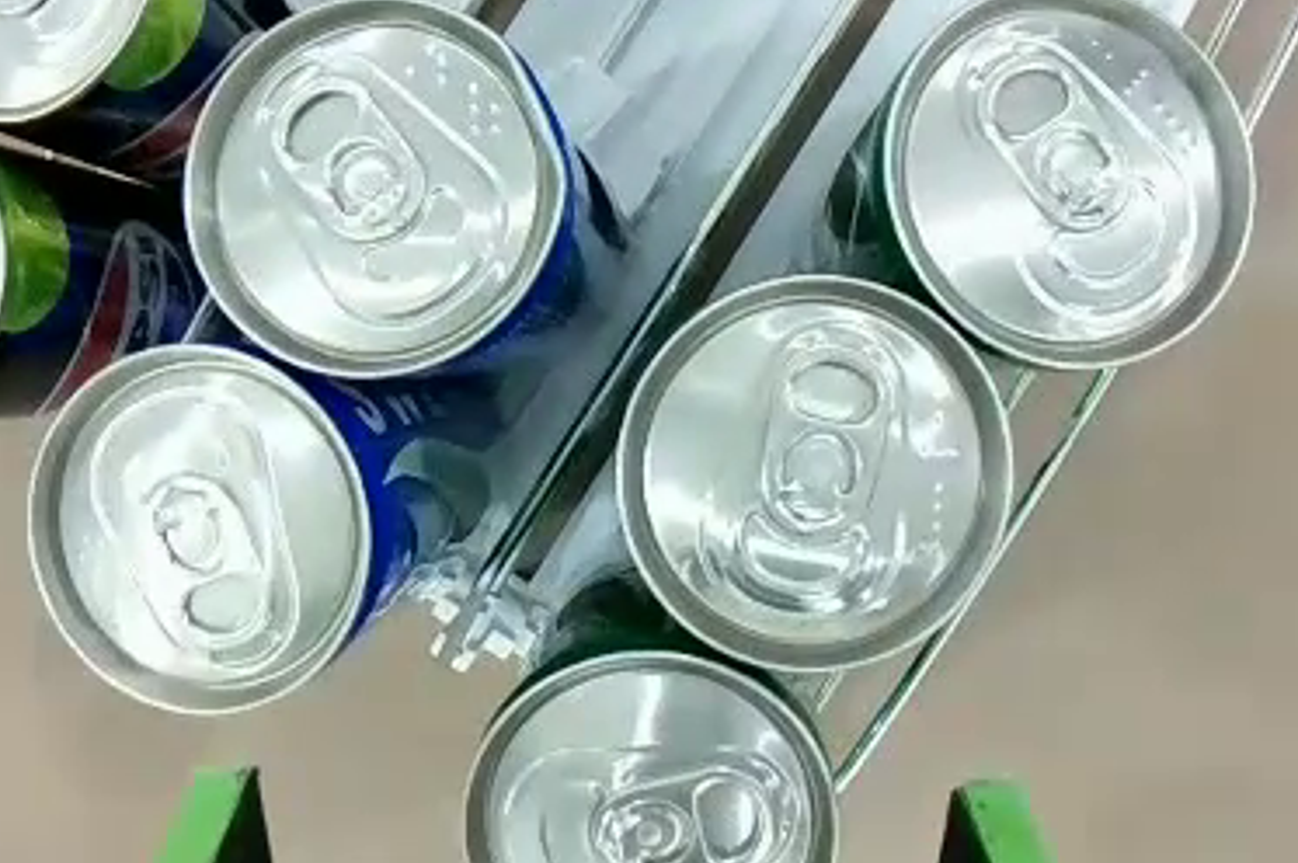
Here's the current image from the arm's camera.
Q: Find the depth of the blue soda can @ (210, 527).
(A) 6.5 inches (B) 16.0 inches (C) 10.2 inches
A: (A) 6.5 inches
